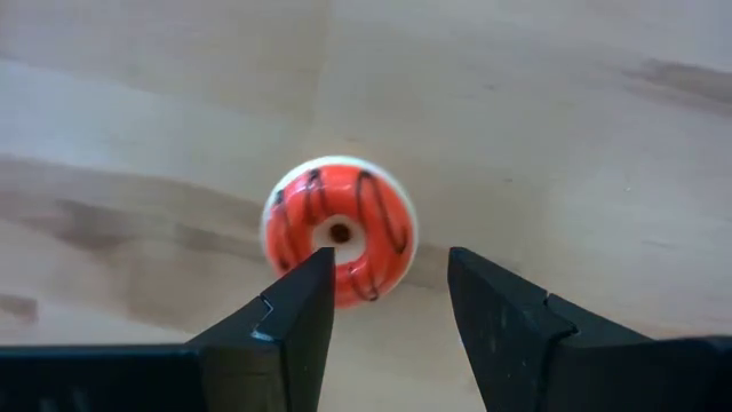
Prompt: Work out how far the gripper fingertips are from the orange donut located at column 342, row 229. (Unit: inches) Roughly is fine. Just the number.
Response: 1

